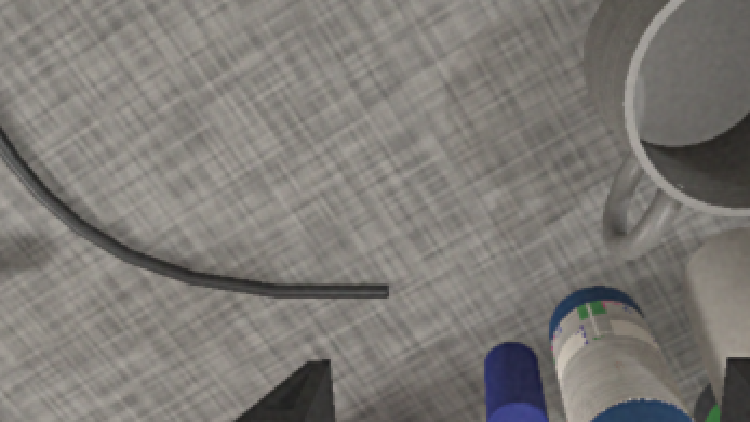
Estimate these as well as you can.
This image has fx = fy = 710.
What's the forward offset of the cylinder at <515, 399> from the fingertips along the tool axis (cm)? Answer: approx. 13.8 cm
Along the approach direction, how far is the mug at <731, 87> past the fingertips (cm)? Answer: approx. 18.3 cm
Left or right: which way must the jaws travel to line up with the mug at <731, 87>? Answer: right
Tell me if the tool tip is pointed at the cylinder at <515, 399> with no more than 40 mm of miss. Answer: no
